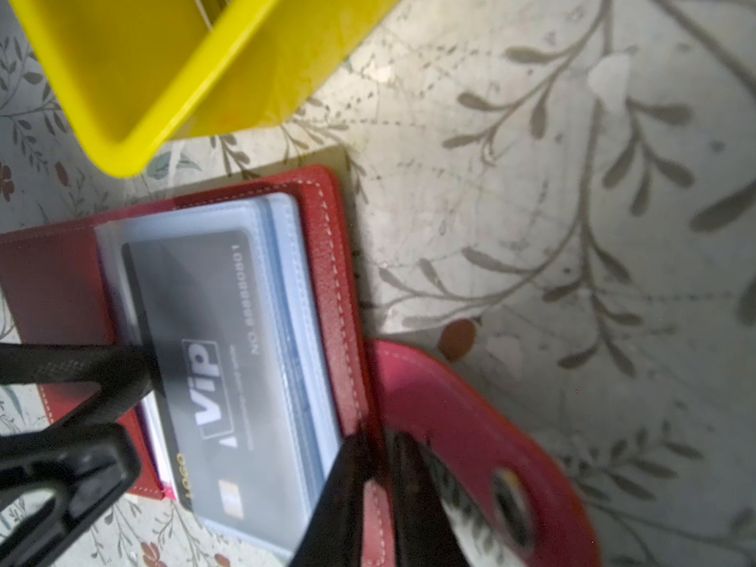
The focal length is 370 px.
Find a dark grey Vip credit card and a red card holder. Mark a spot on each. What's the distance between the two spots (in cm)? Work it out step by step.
Dark grey Vip credit card: at (208, 330), depth: about 9.8 cm
Red card holder: at (65, 294), depth: about 12.9 cm
Offset across the image: about 6.5 cm
Depth offset = 12.9 - 9.8 = 3.1 cm
Straight-line distance = sqrt(offset across the image^2 + depth offset^2) = sqrt(6.5^2 + 3.1^2) = 7.2 cm
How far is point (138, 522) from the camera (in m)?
0.162
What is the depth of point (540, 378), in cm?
7.7
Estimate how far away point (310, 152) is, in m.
0.092
